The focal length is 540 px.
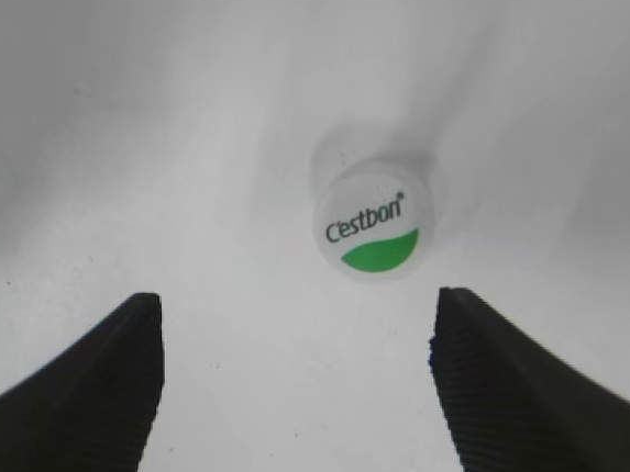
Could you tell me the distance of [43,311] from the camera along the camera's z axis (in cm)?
19.0

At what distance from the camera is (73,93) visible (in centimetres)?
15.9

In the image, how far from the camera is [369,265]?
0.14m

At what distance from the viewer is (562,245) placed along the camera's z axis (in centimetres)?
13.8

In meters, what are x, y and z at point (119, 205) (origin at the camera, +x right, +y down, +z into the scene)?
(-0.061, -0.009, 0.168)

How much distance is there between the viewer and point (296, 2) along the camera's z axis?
5.29 inches

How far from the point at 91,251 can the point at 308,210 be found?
76mm

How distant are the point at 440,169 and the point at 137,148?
3.46 inches

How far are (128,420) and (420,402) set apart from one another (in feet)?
0.30

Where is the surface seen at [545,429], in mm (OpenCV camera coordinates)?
(30, 26, 73)

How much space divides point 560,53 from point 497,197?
36 mm

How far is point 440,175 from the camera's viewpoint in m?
0.14

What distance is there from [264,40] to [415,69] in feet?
0.13

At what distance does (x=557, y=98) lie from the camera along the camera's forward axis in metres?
0.13

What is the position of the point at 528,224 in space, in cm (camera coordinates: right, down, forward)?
(5.4, -0.3, 13.9)

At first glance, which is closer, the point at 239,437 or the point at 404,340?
the point at 404,340

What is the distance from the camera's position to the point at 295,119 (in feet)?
0.47

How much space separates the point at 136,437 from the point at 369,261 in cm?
6.9

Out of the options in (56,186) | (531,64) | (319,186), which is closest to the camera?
(531,64)

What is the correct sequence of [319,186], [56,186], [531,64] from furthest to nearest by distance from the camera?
[56,186] > [319,186] > [531,64]

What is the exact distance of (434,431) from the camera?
16.5 cm

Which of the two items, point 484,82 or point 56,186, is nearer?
point 484,82
